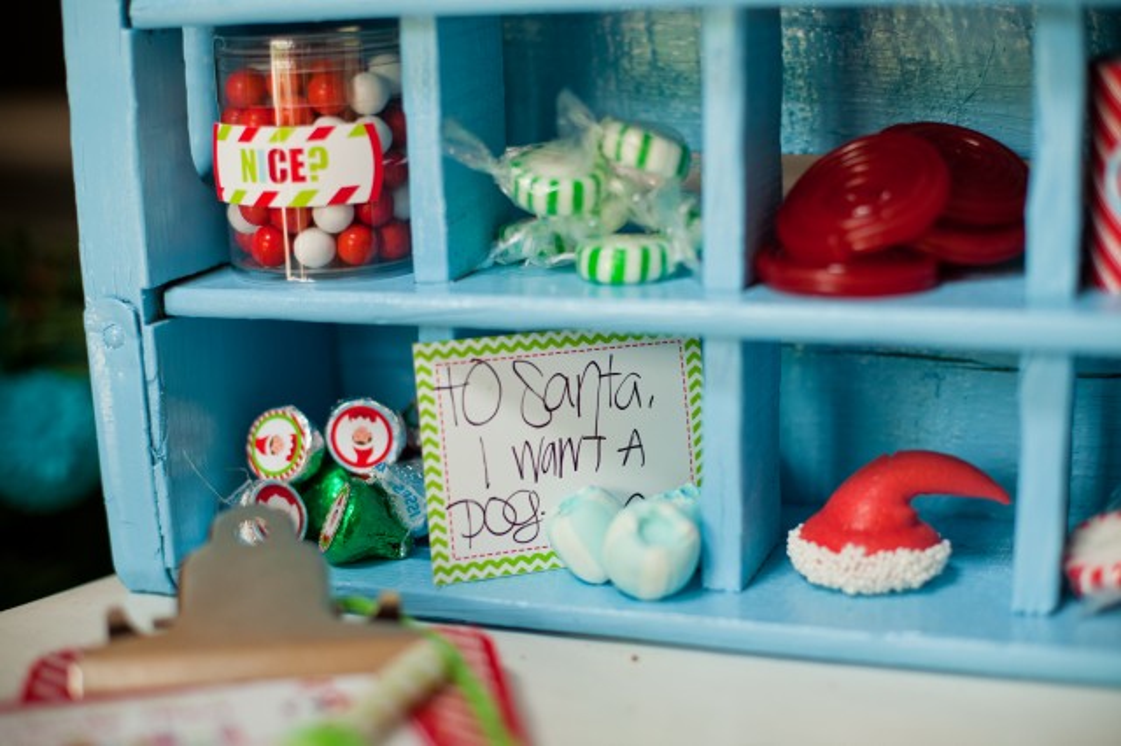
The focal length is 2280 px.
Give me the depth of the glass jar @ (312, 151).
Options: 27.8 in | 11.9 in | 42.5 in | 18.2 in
27.8 in
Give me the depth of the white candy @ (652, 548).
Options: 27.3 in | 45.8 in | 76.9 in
27.3 in
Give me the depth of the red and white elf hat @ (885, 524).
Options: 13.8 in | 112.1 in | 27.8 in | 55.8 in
27.8 in
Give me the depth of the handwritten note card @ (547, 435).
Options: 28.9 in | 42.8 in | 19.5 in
28.9 in
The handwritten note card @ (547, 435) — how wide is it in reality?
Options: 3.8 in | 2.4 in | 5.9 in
3.8 in
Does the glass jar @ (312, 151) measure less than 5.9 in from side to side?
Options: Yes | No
Yes
